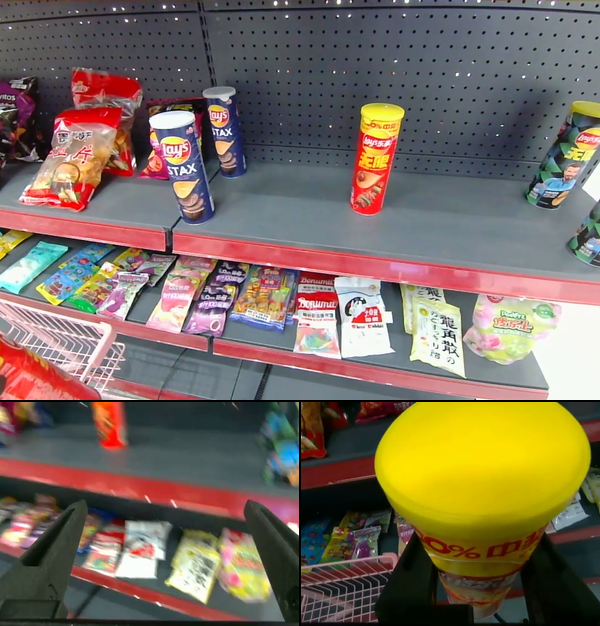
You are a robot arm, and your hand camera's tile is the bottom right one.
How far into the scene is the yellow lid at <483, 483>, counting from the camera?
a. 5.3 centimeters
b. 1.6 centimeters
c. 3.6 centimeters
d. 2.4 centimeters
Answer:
a.
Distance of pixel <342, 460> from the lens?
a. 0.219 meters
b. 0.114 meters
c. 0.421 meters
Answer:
c.
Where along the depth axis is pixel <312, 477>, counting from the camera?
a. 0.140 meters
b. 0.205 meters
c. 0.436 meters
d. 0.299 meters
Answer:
c.
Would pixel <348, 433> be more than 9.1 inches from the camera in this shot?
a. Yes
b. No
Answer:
a.
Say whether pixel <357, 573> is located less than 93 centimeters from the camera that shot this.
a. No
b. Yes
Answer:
b.
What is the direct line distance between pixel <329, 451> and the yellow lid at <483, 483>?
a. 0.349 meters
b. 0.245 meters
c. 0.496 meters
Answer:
c.
